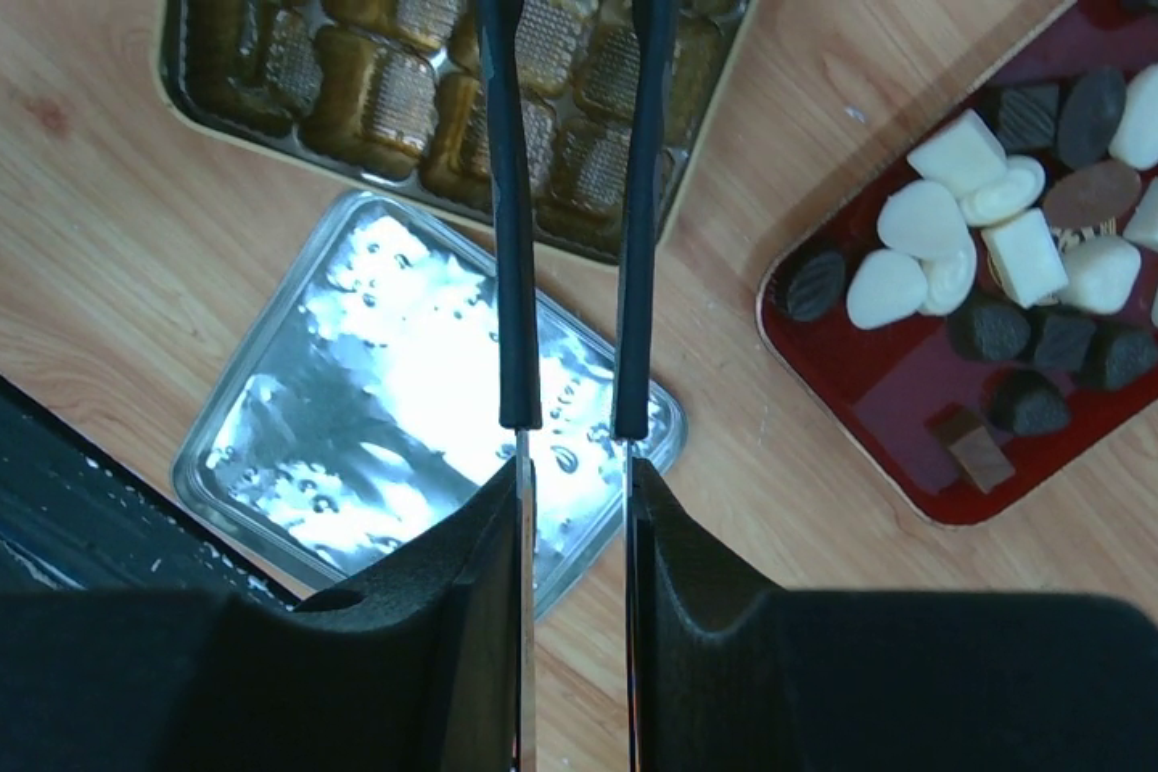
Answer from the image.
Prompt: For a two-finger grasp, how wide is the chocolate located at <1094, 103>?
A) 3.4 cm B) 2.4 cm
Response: B) 2.4 cm

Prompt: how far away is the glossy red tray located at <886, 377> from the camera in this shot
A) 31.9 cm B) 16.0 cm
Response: A) 31.9 cm

